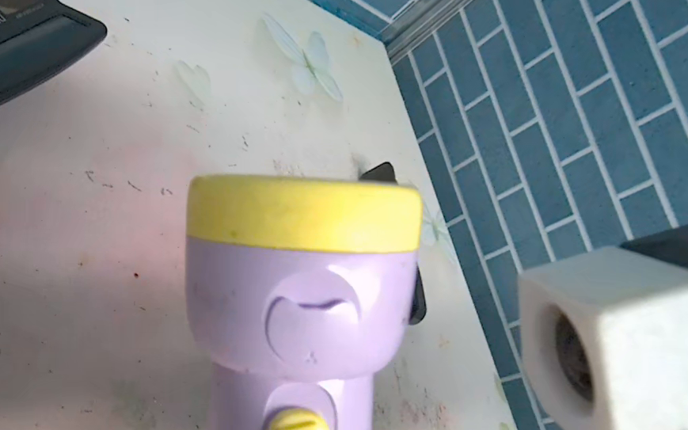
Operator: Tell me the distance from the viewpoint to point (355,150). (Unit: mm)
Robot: 600 mm
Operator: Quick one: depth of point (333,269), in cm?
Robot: 8.9 cm
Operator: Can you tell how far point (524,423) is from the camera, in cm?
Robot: 70.9 cm
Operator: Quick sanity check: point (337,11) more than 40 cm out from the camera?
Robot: yep
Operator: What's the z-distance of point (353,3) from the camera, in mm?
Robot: 745 mm
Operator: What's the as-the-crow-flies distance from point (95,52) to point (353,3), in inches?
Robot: 17.6 in
